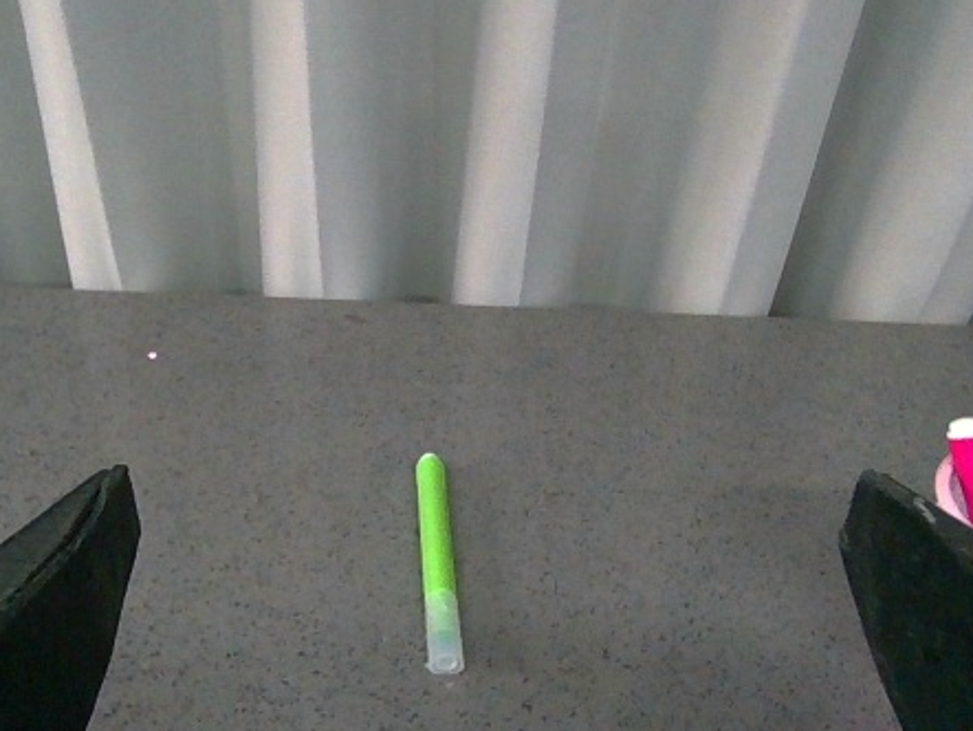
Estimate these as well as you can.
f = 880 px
Along the approach direction, how far is the pink pen at (971, 445) past the fingertips? about 220 mm
Need the left-right offset of the pink pen at (971, 445) wrt the fingertips. 236 mm to the right
